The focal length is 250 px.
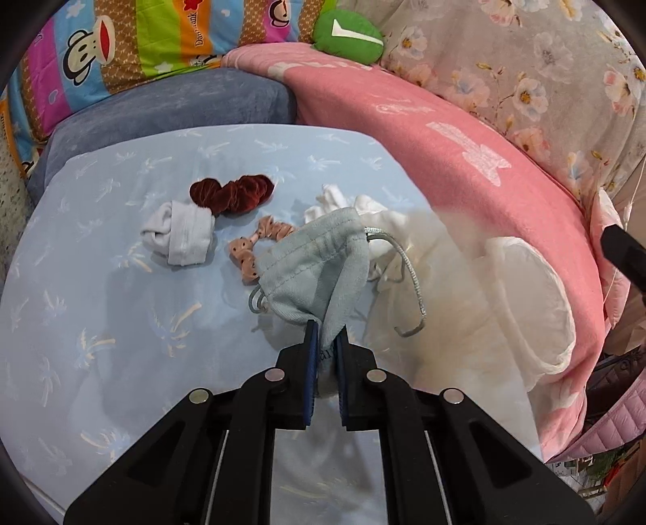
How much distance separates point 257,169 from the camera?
11.71 inches

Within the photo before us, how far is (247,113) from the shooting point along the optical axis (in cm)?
54.5

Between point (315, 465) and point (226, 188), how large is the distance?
24.2cm

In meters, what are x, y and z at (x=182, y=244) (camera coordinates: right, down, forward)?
(-0.120, -0.016, 0.178)

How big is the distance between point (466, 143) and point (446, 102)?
46.7 centimetres

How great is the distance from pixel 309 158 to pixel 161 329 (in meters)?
0.294

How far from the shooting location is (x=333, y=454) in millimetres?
141

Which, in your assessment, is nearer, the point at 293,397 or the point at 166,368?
the point at 293,397

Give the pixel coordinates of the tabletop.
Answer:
(101, 323)

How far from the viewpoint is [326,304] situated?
0.426ft

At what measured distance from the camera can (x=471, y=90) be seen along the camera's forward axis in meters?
0.715

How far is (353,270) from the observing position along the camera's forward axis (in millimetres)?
117

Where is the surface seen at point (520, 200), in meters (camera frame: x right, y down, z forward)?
(0.407, -0.134, 0.400)

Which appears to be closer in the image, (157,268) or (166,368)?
(166,368)

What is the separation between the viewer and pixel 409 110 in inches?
19.91

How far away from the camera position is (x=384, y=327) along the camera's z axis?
214mm

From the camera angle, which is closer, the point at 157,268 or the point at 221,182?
the point at 157,268

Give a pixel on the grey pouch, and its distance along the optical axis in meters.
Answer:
(318, 263), 0.131 meters

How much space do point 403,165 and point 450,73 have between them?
75.3cm
